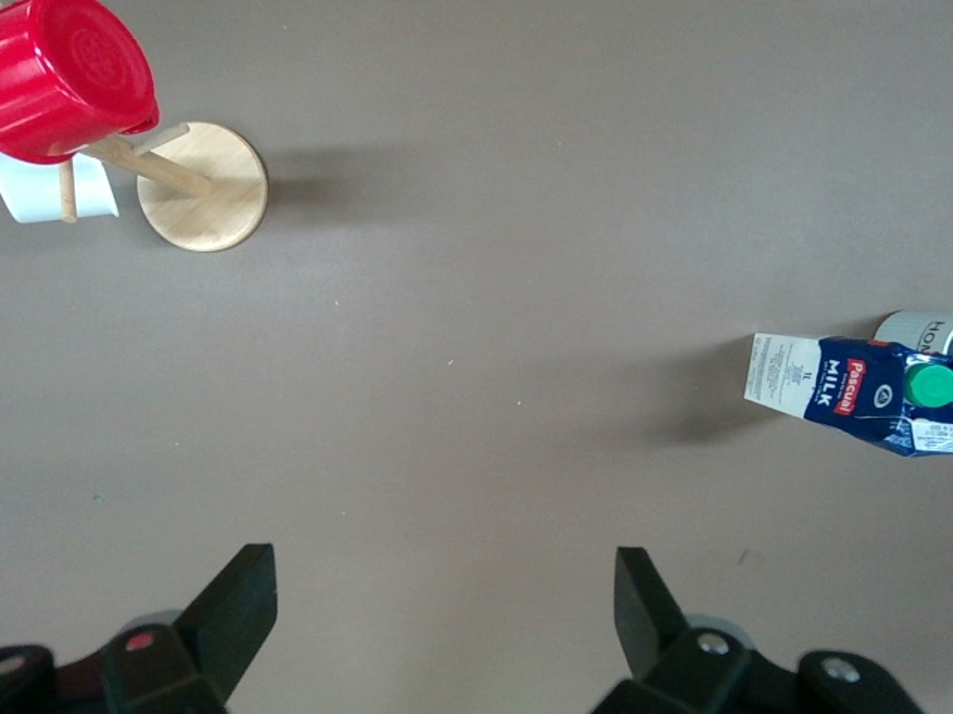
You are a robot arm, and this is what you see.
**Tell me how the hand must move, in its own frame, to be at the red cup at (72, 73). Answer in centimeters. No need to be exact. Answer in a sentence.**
In the gripper's own frame, the offset from the fingertips to the red cup at (72, 73) is 19 centimetres to the left, 19 centimetres up and 14 centimetres forward.

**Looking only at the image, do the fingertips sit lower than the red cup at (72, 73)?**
Yep.

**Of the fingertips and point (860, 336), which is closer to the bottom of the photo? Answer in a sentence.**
The fingertips are nearer the bottom of the photo than point (860, 336).

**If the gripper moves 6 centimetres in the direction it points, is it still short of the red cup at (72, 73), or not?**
yep

